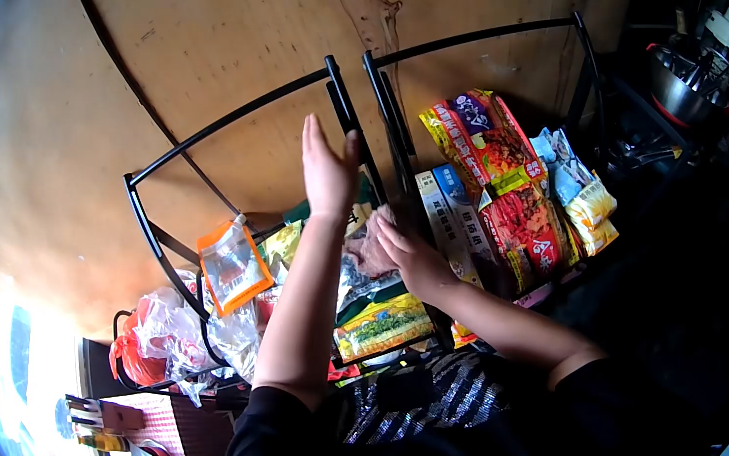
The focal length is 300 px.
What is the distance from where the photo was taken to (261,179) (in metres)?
0.632

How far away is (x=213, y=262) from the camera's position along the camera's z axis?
637 mm

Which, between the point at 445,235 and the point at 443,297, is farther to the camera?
the point at 445,235

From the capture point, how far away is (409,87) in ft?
1.859

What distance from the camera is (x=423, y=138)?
0.710 metres

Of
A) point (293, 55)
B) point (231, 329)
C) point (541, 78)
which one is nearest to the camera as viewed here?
point (293, 55)

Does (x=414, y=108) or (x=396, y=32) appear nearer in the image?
(x=396, y=32)

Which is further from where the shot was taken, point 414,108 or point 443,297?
point 414,108

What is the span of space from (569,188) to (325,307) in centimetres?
53.3

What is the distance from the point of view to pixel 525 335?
36.9cm

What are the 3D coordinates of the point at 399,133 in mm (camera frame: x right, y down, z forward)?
(53, -146, 450)

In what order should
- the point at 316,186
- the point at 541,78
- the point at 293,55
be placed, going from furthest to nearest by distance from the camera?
the point at 541,78 > the point at 293,55 > the point at 316,186

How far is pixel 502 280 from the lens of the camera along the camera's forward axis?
539mm

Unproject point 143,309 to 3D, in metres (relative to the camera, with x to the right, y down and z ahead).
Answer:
(-0.635, 0.229, 0.668)

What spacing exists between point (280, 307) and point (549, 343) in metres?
0.362

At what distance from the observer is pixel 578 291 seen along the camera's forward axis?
1.237m

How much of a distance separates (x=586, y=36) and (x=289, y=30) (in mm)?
575

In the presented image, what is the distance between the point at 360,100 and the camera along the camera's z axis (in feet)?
1.811

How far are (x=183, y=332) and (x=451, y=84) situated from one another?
81.9 centimetres

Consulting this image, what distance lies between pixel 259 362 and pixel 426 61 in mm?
592

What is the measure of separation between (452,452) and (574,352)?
238 millimetres

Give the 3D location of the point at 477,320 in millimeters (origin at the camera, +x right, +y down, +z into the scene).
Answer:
(165, 140, 415)

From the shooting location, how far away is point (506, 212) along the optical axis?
0.512 m
